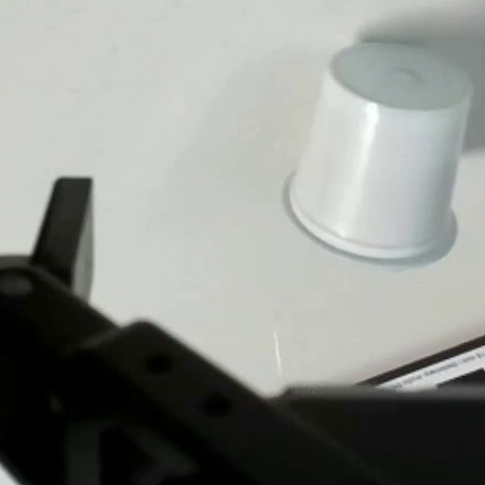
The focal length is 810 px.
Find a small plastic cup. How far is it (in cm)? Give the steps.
Pixel: (379, 173)
Opposite edges: (365, 258), (393, 44)
Size in pixels = √((393 − 365)² + (258 − 44)²) = 216 px
Actual size ≈ 6.0 cm
Distance from the camera = focal length × actual size / size in pixels = 810 × 6.0 / 216 = 22.5 cm
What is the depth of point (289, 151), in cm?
25.7
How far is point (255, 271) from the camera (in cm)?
29.8
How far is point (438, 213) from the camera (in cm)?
21.2
